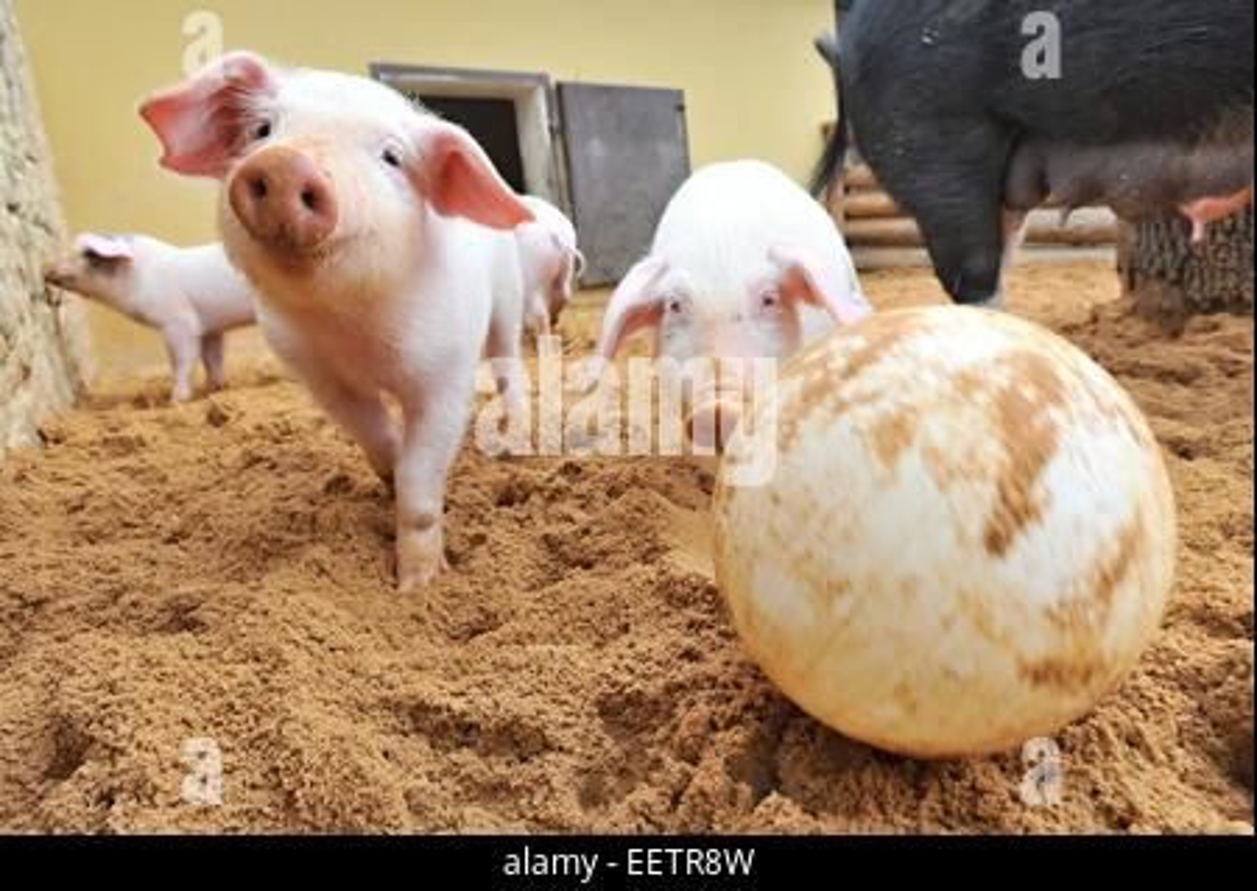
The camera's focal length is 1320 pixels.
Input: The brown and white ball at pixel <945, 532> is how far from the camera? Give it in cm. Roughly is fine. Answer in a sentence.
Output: Seen from the camera, the brown and white ball at pixel <945, 532> lies at a depth of 83 centimeters.
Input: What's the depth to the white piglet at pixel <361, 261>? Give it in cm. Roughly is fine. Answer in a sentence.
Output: The distance between the lens and the white piglet at pixel <361, 261> is 112 centimeters.
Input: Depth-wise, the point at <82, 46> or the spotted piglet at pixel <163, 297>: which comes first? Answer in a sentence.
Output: Of the spotted piglet at pixel <163, 297> and the point at <82, 46>, the one nearer the lens is the point at <82, 46>.
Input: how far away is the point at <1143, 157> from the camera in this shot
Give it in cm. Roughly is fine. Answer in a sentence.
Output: The range from the camera to the point at <1143, 157> is 143 centimeters.
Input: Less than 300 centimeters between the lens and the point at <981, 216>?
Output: yes
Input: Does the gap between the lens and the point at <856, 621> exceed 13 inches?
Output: yes
